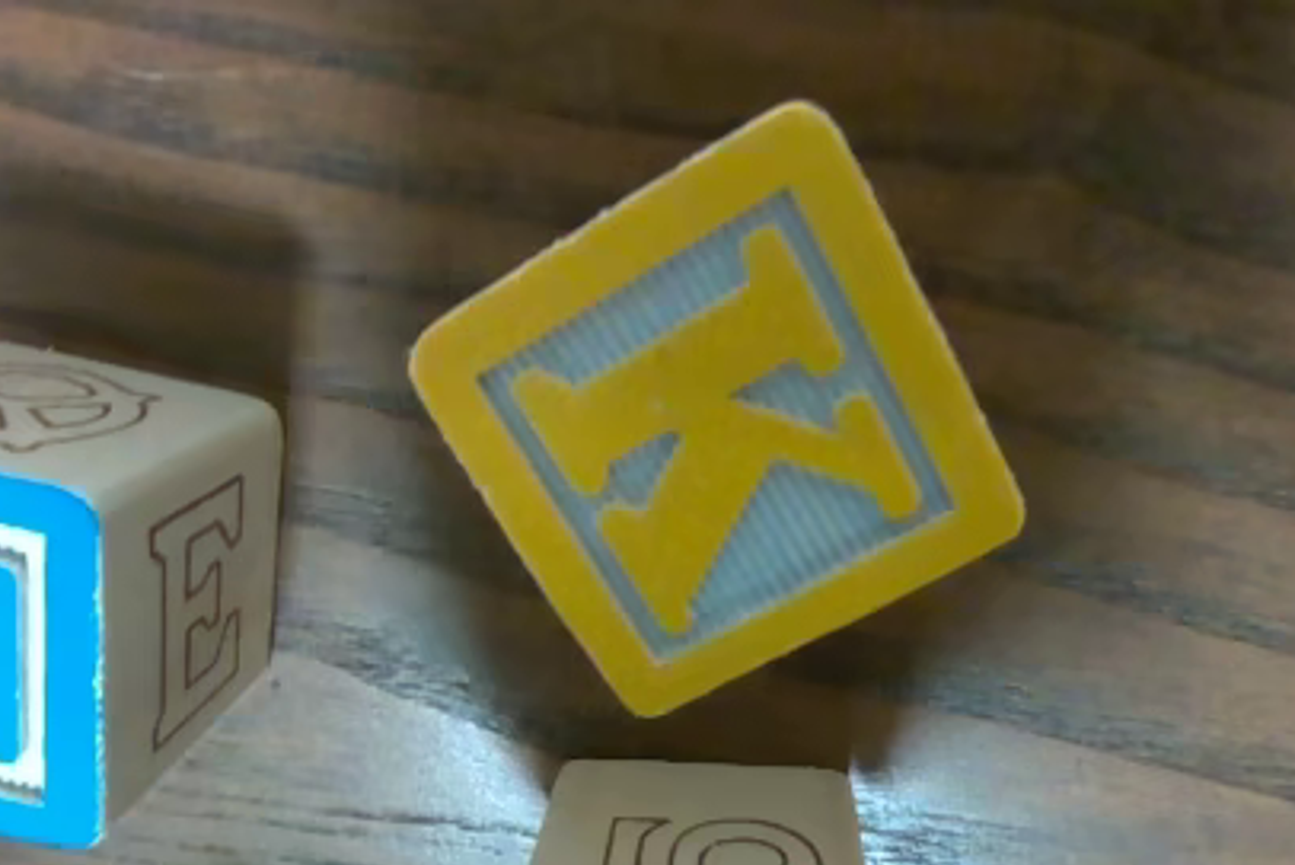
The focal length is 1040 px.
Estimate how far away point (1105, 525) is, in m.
0.097
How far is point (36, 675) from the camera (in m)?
0.074
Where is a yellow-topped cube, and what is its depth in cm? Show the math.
Pixel: (696, 394)
Edges: (510, 536), (926, 305)
Span in the image = √((926 - 510)² + (536 - 305)²) = 476 px
Real span ≈ 2.9 cm
Distance = focal length · real span / span in the image = 1040 · 2.9 / 476 = 6.3 cm
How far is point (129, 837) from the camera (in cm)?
11.6
